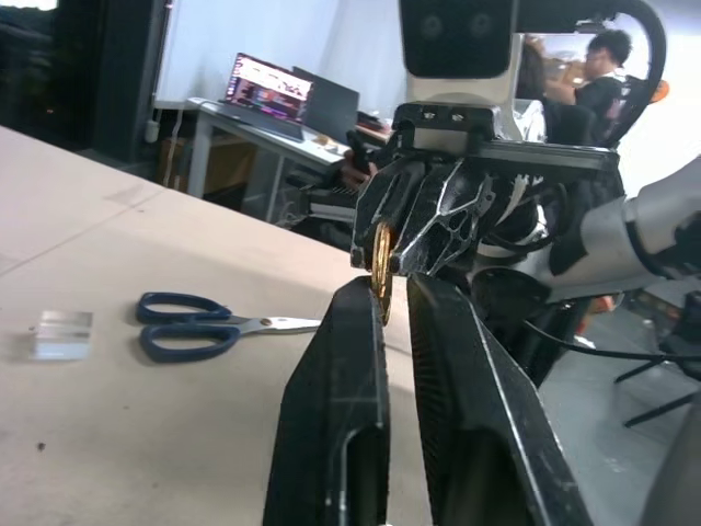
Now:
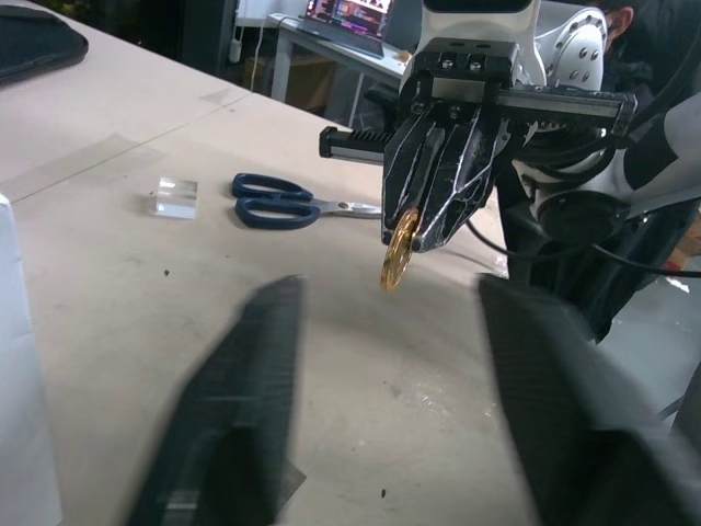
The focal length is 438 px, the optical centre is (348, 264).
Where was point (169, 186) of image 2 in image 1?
[54, 320]
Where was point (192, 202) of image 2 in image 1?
[83, 339]
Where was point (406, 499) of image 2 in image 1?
out of view
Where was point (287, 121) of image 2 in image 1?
[204, 220]
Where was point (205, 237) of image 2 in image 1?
[98, 383]
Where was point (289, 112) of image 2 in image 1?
[208, 209]
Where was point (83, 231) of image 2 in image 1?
out of view
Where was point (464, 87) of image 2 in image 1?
moved
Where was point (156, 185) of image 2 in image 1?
[37, 320]
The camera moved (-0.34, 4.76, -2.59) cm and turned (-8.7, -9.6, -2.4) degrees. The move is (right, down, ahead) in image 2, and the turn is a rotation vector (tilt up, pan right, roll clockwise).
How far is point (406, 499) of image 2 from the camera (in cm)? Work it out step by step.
Same point in image 1: out of view, so can't triangulate
Estimated depth ≈ 21.6 cm
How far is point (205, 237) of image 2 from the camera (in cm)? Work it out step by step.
Same point in image 1: (98, 383)
Lens distortion: small
Corrected for the turn = (98, 383) rotated by (8.7, 9.6, 2.4) degrees = (190, 300)
Disparity in y = 300 − 237 = 63 px
Pixels from centre = 300 − 264 = 36 px
Depth = (focal length × move down − pixels from centre × move ahead) ÷ disparity = (438 × 4.76 − 36 × (-2.59)) ÷ 63 = (2084.88 − (-93.24)) ÷ 63 = 2178.12 ÷ 63 = 34.6 cm
